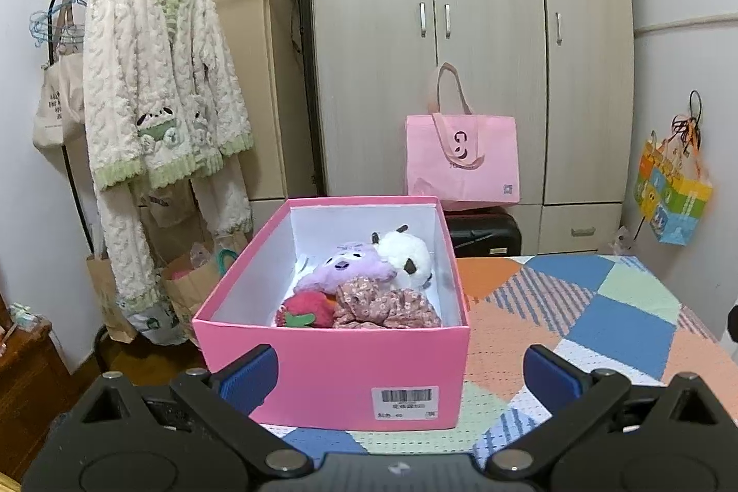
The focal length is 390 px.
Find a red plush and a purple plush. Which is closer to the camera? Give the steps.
Red plush: at (305, 309), depth ≈ 34.1 cm
Purple plush: at (349, 267), depth ≈ 39.2 cm
Comparison: 34.1 < 39.2
Closer to the camera: red plush
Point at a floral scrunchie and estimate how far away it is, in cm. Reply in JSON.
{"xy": [387, 306], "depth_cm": 34.7}
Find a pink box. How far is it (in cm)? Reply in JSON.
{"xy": [336, 371], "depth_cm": 26.1}
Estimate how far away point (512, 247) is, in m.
1.01
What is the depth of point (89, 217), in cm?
108.6
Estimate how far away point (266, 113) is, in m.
1.14
